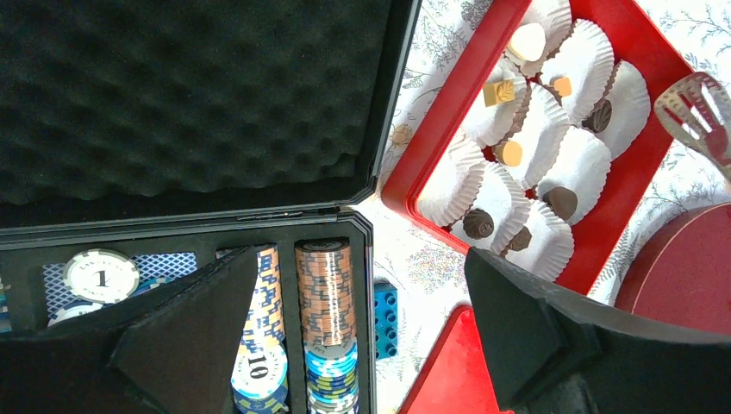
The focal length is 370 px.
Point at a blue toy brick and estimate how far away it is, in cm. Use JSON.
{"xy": [387, 295], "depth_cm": 32.0}
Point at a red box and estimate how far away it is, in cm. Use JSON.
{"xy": [643, 47], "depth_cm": 33.6}
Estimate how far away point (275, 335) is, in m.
0.248
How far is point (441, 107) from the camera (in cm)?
30.7
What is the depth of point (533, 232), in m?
0.376
